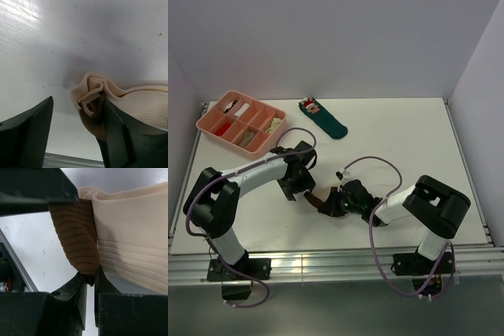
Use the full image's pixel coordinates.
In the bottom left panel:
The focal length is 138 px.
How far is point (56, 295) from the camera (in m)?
0.07
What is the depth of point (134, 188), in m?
0.12
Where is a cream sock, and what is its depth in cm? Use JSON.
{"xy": [150, 245], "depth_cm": 11.2}
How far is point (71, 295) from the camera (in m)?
0.07
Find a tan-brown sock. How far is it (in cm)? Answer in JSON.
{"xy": [76, 238], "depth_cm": 12.8}
